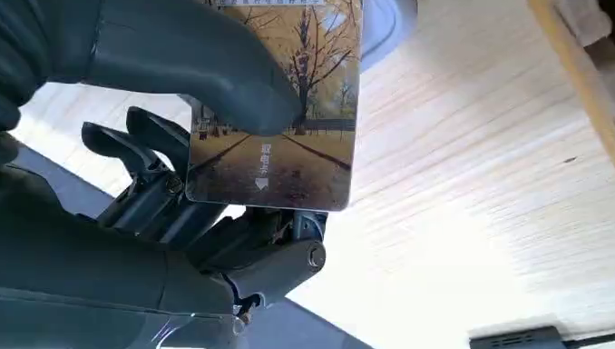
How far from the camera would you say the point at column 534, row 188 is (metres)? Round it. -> 0.21 metres
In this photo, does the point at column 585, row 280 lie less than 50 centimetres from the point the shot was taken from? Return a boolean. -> True
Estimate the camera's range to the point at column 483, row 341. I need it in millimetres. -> 353 millimetres
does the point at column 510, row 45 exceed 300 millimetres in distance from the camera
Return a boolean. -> False
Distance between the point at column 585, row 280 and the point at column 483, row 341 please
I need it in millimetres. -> 116 millimetres
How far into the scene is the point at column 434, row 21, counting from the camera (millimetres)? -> 144 millimetres
